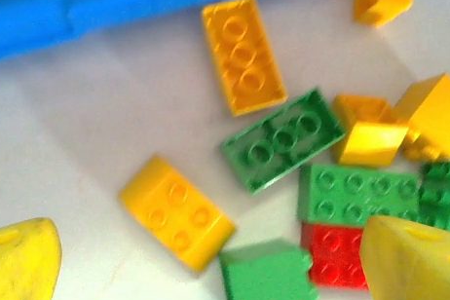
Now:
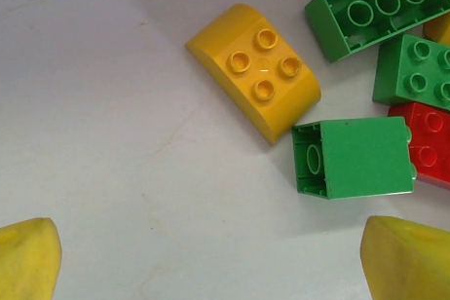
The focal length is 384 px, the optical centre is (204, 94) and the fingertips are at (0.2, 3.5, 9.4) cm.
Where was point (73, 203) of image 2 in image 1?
out of view
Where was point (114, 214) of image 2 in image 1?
out of view
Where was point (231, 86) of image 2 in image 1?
[153, 236]
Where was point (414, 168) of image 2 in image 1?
[316, 290]
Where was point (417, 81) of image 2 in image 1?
[326, 207]
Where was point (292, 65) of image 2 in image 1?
[203, 213]
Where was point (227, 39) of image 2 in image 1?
[146, 196]
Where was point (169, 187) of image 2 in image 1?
out of view
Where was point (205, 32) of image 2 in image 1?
[130, 184]
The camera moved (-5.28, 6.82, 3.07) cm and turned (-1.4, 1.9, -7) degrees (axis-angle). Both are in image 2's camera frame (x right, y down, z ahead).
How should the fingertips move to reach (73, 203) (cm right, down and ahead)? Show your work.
Match in image 1: out of view, so can't triangulate
Depth ≈ 16.6 cm
Right of the camera = (x − centre x) × depth ÷ focal length = (73 − 204) × 16.6 ÷ 384 = -5.7 cm
Down from the camera = (y − centre y) × depth ÷ focal length = (203 − 94) × 16.6 ÷ 384 = 4.7 cm
From the fingertips = (right, down, depth) − fingertips = (-5.7, 4.7, 16.6) − (0.2, 3.5, 9.4) = (-5.9, 1.2, 7.2) cm
Would the fingertips close on that exact spot? no
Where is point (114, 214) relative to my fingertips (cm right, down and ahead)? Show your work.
Match in image 1: out of view, so can't triangulate
Depth ≈ 16.8 cm
Right of the camera = (x − centre x) × depth ÷ focal length = (114 − 204) × 16.8 ÷ 384 = -3.9 cm
Down from the camera = (y − centre y) × depth ÷ focal length = (214 − 94) × 16.8 ÷ 384 = 5.2 cm
From the fingertips = (right, down, depth) − fingertips = (-3.9, 5.2, 16.8) − (0.2, 3.5, 9.4) = (-4.1, 1.7, 7.4) cm
Would the fingertips close on that exact spot? no
